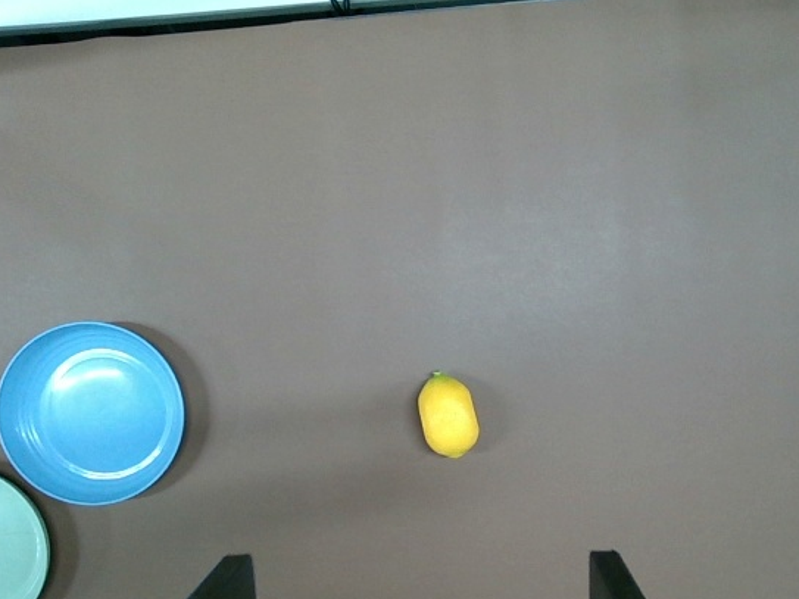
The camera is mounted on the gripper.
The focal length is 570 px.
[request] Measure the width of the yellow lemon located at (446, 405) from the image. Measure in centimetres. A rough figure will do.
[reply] approx. 5 centimetres
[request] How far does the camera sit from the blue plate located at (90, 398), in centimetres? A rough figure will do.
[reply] approx. 61 centimetres
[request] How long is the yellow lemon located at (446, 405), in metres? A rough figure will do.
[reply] approx. 0.09 metres
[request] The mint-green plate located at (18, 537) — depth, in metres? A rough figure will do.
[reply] approx. 0.62 metres
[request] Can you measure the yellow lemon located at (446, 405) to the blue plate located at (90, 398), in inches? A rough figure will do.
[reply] approx. 15 inches
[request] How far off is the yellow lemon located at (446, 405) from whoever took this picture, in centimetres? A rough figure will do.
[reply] approx. 58 centimetres
